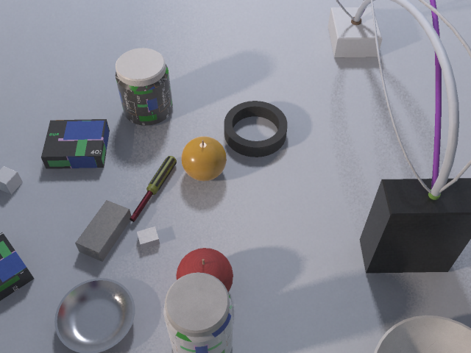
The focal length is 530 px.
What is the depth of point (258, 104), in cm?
87.9
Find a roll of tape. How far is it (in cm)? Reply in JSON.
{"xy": [252, 145], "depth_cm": 82.4}
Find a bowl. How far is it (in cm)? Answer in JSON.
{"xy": [94, 315], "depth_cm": 67.7}
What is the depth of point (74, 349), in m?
0.635
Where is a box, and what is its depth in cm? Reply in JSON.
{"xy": [76, 144], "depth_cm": 81.9}
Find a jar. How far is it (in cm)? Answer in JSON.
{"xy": [144, 86], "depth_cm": 81.3}
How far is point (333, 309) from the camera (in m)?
0.687
